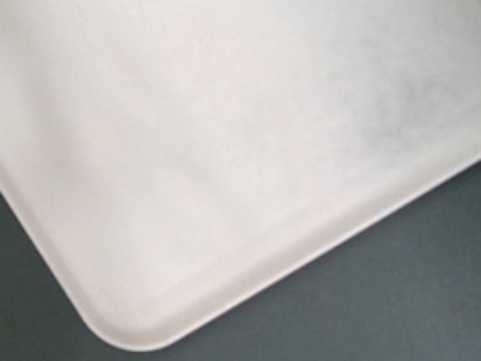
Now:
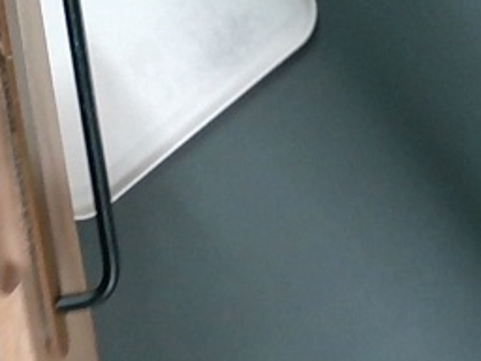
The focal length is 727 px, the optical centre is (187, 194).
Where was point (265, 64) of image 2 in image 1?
[447, 160]
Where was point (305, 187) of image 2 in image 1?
[473, 345]
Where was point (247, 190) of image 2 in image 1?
[387, 339]
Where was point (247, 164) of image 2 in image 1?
[393, 301]
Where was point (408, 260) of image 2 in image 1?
out of view
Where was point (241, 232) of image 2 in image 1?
out of view
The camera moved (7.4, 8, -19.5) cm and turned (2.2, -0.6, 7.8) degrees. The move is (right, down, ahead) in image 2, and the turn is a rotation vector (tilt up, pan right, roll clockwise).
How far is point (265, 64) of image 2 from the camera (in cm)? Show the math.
Same point in image 1: (447, 160)
Lens distortion: small
Without the rotation = (447, 160) rotated by (-2.2, 0.6, -7.8) degrees = (450, 152)
Shift in x = 450 - 265 = 185 px
Pixels from centre = 450 - 187 = 263 px
Depth = (focal length * move right - pixels from centre * move ahead) / shift = (727 * 7.4 - 263 * (-19.5)) / 185 = (5379.8 - (-5128.5)) / 185 = 10508.3 / 185 = 56.8 cm
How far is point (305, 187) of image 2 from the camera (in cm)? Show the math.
Same point in image 1: (473, 345)
Lens distortion: small
Without the rotation = (473, 345) rotated by (-2.2, 0.6, -7.8) degrees = (504, 334)
Shift in x = 504 - 305 = 199 px
Pixels from centre = 504 - 187 = 317 px
Depth = (focal length * move right - pixels from centre * move ahead) / shift = (727 * 7.4 - 317 * (-19.5)) / 199 = (5379.8 - (-6181.5)) / 199 = 11561.3 / 199 = 58.1 cm
